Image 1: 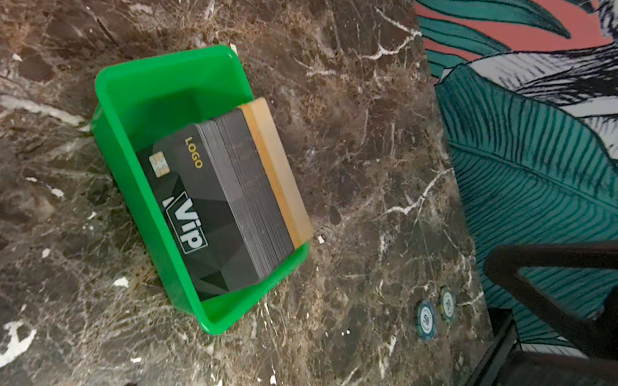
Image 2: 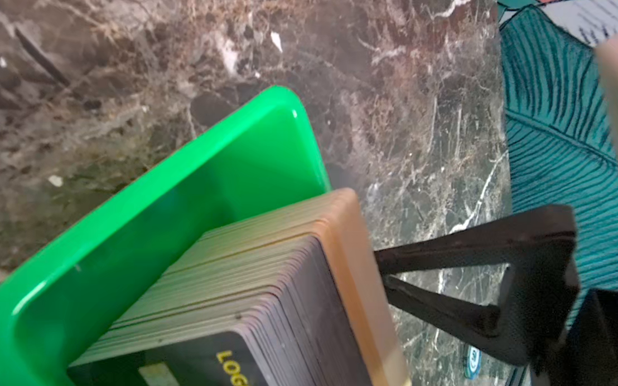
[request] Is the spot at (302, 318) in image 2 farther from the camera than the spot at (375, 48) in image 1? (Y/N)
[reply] N.
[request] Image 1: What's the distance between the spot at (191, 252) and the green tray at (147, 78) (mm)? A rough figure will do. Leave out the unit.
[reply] 88
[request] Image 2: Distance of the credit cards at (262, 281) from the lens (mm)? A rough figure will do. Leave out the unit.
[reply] 92
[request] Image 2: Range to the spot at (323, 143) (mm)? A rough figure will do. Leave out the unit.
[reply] 195
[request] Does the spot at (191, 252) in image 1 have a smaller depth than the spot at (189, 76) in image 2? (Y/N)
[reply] N.
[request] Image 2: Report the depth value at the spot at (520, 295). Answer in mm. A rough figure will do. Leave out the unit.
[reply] 161
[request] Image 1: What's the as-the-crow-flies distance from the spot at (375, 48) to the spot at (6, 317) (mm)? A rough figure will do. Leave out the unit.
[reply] 428
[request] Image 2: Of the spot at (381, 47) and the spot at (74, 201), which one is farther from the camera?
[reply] spot at (381, 47)
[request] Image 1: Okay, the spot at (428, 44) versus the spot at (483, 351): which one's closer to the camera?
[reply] spot at (483, 351)
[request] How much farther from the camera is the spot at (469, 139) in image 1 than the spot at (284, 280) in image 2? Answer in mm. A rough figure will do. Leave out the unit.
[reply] 547
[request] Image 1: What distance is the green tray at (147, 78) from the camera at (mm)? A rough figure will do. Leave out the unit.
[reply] 186
